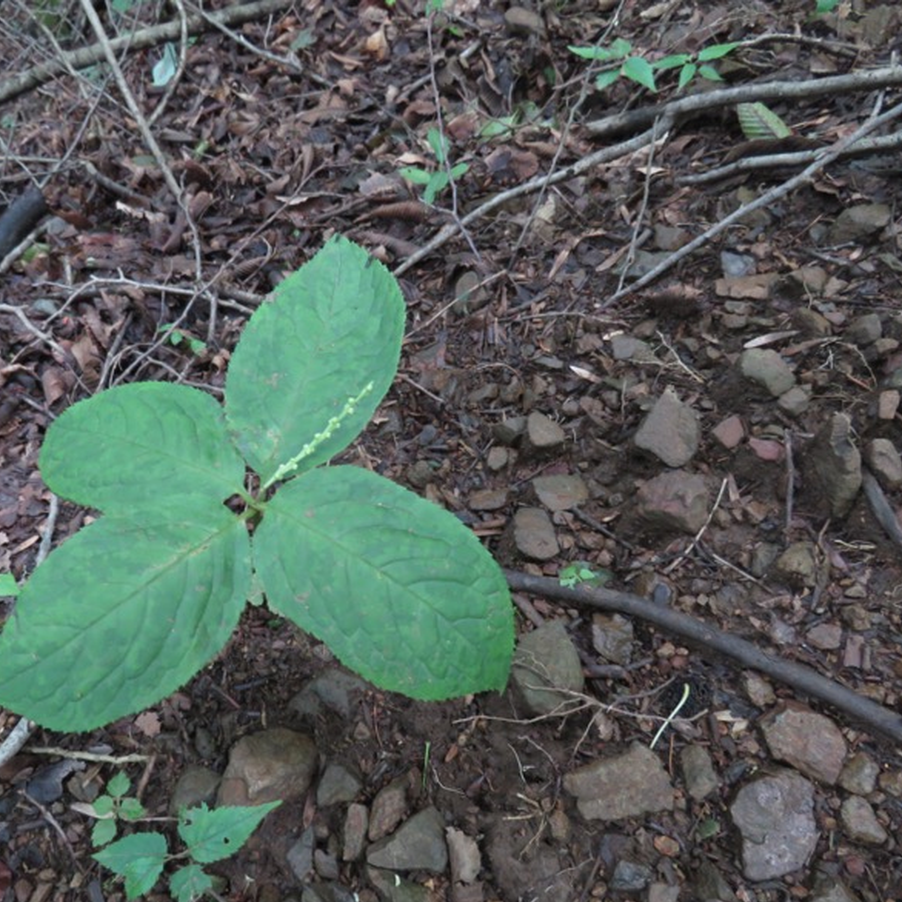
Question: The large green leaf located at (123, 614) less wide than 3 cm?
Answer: no

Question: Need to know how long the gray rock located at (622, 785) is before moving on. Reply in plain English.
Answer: My estimate is 5.3 cm.

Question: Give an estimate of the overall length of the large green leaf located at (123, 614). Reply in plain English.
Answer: Around 13.0 cm, longest side.

